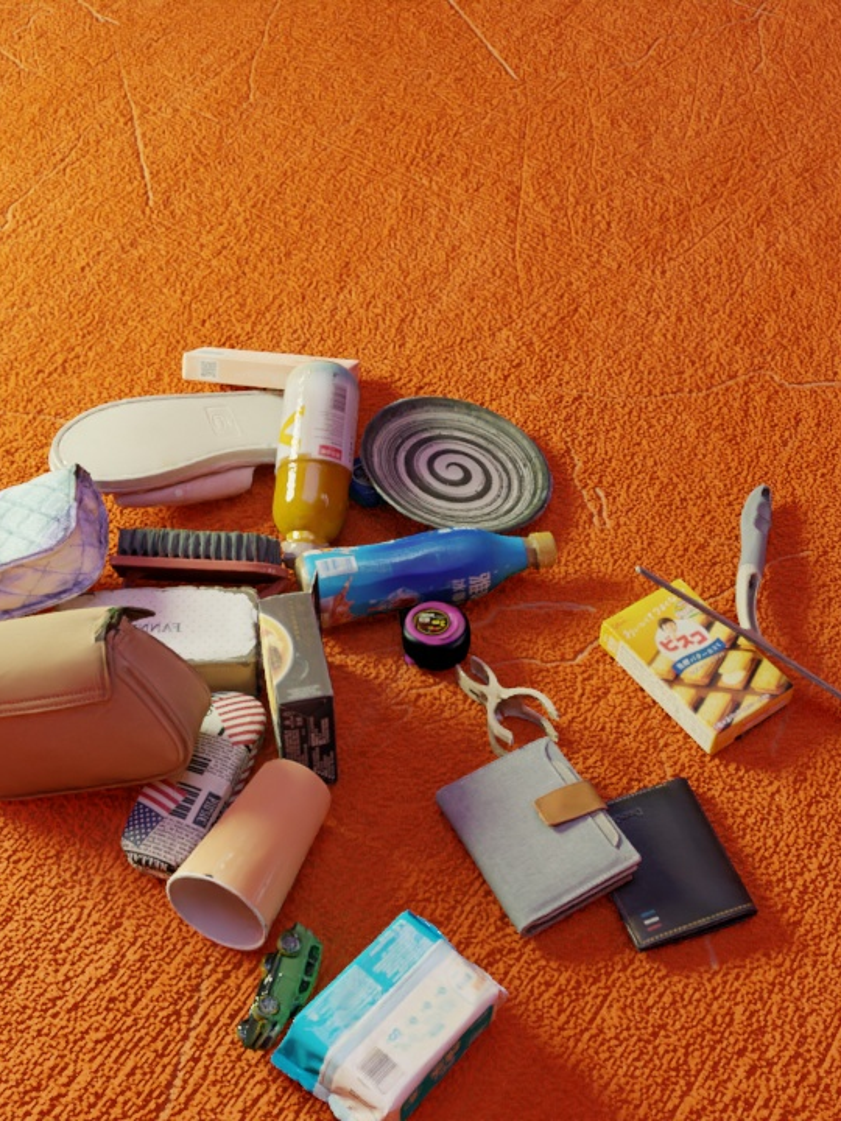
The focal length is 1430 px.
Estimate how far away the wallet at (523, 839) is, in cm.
104.3
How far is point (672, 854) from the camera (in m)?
1.035
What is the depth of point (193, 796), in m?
1.042
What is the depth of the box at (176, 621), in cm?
114.3
